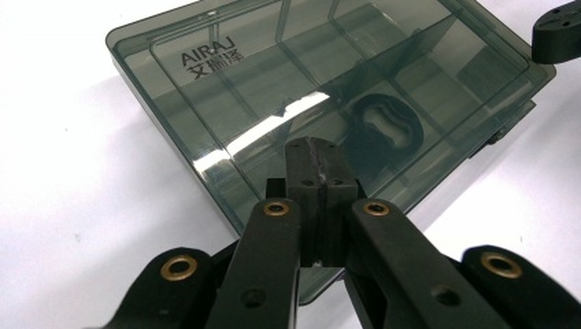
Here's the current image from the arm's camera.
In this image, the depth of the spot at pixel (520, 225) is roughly 175 mm.
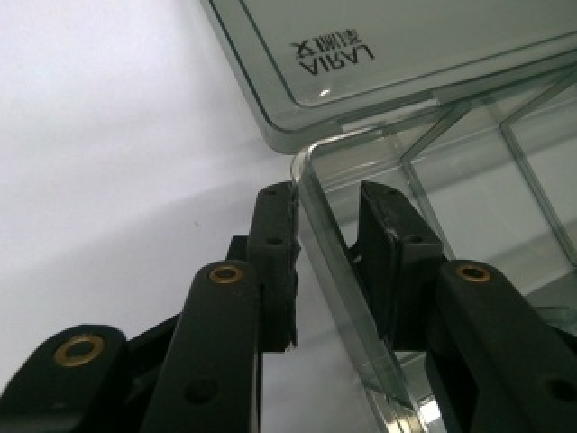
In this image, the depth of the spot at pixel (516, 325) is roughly 59 mm.
